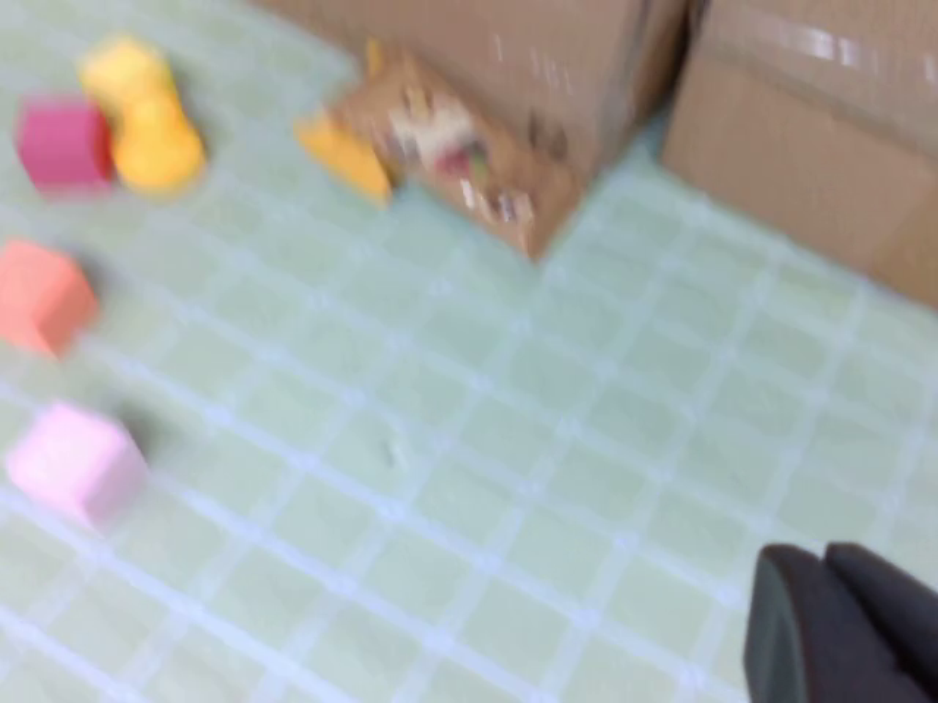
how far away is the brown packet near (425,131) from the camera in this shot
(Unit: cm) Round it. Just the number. 47
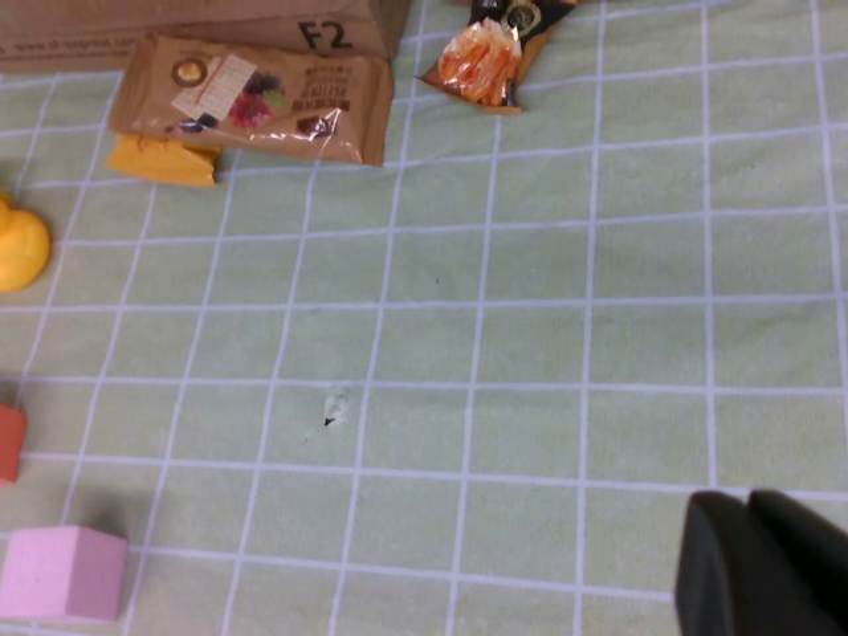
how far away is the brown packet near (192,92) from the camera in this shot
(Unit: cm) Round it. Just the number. 42
